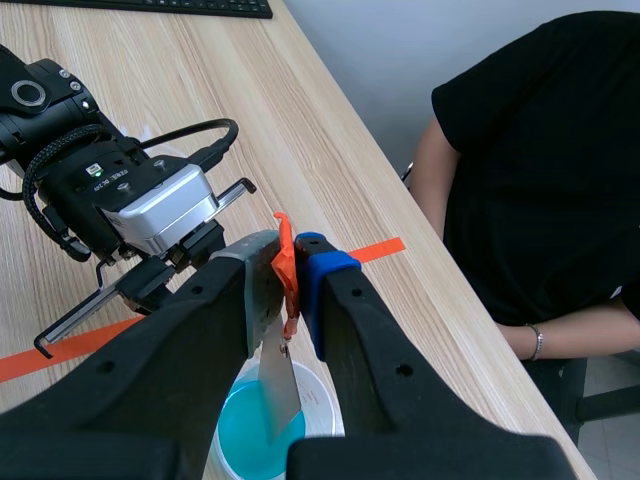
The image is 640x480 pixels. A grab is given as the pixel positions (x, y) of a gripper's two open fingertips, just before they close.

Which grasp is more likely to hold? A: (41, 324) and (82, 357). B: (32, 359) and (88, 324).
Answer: A

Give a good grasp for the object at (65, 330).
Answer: [[68, 306], [97, 346]]

